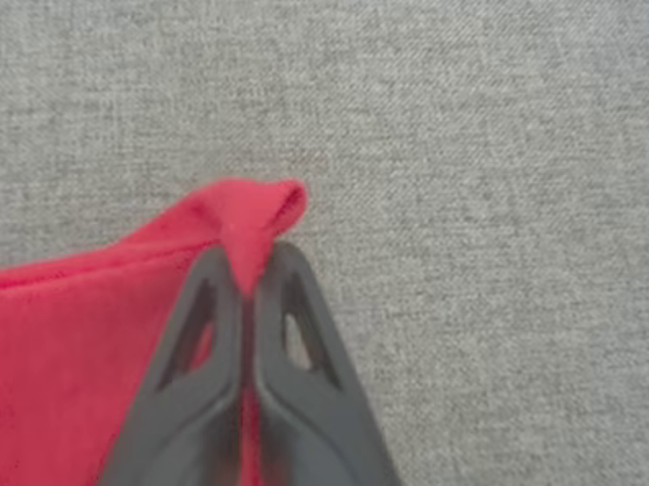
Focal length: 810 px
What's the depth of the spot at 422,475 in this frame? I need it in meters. 0.129 meters
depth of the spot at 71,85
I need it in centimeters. 14.3 centimeters
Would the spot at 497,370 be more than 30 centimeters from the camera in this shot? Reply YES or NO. NO
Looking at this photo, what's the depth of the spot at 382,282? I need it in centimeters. 13.8 centimeters
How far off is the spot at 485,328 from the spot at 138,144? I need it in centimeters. 6.8 centimeters
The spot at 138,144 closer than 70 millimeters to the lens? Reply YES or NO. NO
